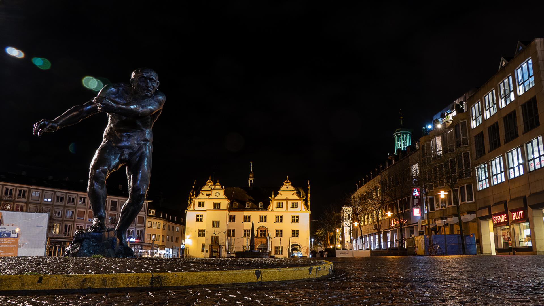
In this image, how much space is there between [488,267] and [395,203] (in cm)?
3710

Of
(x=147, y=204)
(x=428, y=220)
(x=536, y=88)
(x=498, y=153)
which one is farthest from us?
(x=147, y=204)

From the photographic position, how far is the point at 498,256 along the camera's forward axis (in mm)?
21344

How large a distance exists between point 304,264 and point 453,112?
44.3 metres

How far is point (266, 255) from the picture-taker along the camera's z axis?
24.8 metres

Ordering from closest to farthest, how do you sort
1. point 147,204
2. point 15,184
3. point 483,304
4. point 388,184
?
point 483,304, point 388,184, point 15,184, point 147,204

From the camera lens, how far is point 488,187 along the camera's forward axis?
33.8 metres

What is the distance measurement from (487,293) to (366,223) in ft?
223

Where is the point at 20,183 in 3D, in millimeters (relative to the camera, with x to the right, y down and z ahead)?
(-39581, 4747, 63250)

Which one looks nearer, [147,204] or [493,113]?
[493,113]

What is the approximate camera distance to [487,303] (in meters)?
3.18

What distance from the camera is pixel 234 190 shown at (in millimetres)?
75062

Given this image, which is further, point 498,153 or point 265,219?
point 265,219

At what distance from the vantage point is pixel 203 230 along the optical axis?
6706 centimetres

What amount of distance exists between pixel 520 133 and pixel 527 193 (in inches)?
169

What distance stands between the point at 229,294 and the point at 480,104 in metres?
38.0

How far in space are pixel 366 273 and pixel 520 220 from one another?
27.1 metres

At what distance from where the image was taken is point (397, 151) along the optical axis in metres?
64.0

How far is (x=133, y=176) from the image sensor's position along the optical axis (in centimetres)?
709

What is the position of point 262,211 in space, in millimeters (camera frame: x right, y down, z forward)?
(-1549, 9947, 68688)

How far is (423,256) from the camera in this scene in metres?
24.4

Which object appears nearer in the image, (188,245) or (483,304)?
(483,304)

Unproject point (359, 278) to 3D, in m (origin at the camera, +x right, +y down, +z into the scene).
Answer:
(1.23, 1.76, 5.65)
